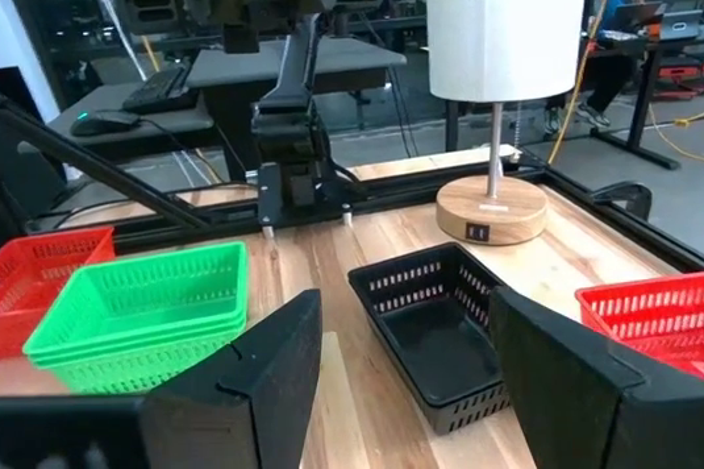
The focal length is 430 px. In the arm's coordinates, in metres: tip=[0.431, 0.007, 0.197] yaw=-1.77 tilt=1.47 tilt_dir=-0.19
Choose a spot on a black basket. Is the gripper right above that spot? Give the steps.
Black basket: at (424, 290)
Spot straight below the gripper: below the picture
Gap right in the picture: about 0.029 m
Gap up in the picture: about 0.248 m
Picture right, in the arm's axes = (cos(yaw), sin(yaw)) = (cos(-1.77), sin(-1.77)) = (-0.198, -0.980)
Picture up, in the arm's axes = (-sin(yaw), cos(yaw)) = (0.980, -0.198)
Move = gap right * picture right + gap up * picture up = 0.029 * (-0.198, -0.980) + 0.248 * (0.980, -0.198) = (0.237, -0.078) m
New position = tip + move = (0.431, 0.007) + (0.237, -0.078) = (0.668, -0.071) m
Length of the move = sqrt(0.237^2 + (-0.078)^2) = 0.250 m
Lined up (within 0.02 m)? 0.250 >= 0.02, so no
